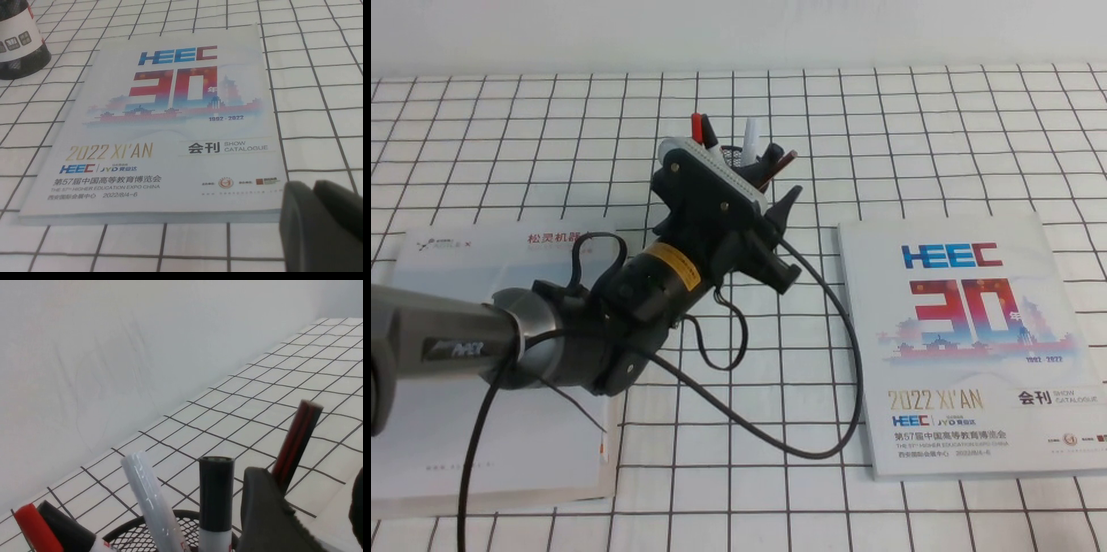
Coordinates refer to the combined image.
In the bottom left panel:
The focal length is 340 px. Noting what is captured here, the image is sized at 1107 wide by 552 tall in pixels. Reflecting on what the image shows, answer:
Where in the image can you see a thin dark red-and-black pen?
(295,441)

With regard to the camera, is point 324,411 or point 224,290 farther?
point 224,290

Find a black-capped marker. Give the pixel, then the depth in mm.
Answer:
(216, 498), 149 mm

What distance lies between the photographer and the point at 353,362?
19.64 inches

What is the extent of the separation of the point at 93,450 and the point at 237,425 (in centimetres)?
20.1

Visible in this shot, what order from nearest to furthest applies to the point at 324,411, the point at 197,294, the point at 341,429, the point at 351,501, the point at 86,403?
the point at 351,501, the point at 341,429, the point at 324,411, the point at 86,403, the point at 197,294

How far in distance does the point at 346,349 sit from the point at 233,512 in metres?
0.37

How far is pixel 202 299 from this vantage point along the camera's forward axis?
1.734 ft

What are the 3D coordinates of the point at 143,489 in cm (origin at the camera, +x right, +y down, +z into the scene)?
(-1.8, 3.5, 17.5)

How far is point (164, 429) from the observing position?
49.1 centimetres

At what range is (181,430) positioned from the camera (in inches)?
18.71

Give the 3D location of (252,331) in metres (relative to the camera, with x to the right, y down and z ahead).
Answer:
(0.132, -0.159, 0.611)

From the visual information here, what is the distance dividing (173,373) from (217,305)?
133 millimetres

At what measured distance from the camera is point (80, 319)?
0.42 metres

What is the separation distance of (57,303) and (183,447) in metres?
0.23

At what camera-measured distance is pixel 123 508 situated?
0.37 m

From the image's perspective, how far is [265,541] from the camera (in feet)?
0.20

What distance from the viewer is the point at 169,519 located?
17.4 cm

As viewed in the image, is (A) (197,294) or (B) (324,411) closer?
(B) (324,411)
